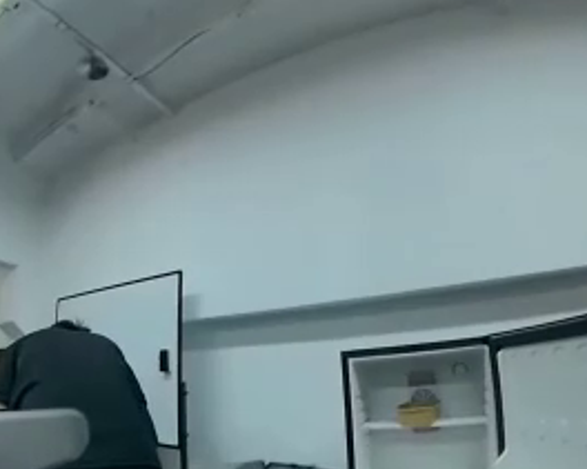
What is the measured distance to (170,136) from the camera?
7.844 feet

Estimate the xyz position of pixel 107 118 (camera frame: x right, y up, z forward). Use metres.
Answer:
(-1.487, 0.996, 2.518)

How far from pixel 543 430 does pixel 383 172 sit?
1.272m

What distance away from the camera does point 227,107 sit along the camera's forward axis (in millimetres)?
2227

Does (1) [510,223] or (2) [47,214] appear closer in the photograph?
(1) [510,223]

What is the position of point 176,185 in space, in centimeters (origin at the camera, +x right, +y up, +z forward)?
(-76.5, 34.0, 216.8)

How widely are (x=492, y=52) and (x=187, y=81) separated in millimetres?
1901

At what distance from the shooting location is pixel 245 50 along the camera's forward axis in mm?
2117

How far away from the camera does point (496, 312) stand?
1.307 meters

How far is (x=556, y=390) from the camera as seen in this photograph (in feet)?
1.723

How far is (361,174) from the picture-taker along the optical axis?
1649mm

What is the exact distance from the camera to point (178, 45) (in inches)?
75.08

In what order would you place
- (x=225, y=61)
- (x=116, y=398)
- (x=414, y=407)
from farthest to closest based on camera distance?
(x=225, y=61), (x=414, y=407), (x=116, y=398)

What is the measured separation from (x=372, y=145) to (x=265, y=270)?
0.819 metres

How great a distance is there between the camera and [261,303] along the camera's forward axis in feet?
5.296

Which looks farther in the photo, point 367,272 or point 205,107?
point 205,107

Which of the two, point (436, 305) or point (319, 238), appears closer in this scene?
point (436, 305)

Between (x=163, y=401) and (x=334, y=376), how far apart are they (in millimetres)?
873

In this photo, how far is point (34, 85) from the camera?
2.256 m

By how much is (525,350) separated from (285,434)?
124.0 centimetres

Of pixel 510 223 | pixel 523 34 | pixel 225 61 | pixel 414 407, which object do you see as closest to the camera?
pixel 414 407

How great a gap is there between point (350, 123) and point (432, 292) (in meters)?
0.959

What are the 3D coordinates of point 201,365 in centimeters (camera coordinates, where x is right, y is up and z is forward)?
(-53.2, -75.0, 178.6)
